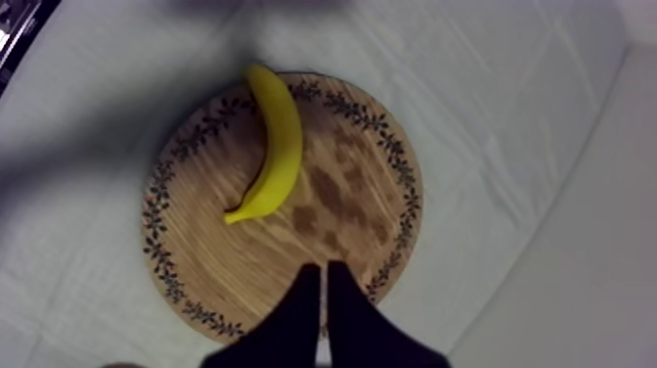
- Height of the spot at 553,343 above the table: 0.13m
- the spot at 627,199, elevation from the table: 0.11m
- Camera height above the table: 0.34m
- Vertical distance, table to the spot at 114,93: 0.00m
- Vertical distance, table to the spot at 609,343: 0.20m
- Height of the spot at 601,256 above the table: 0.12m
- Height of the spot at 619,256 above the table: 0.14m
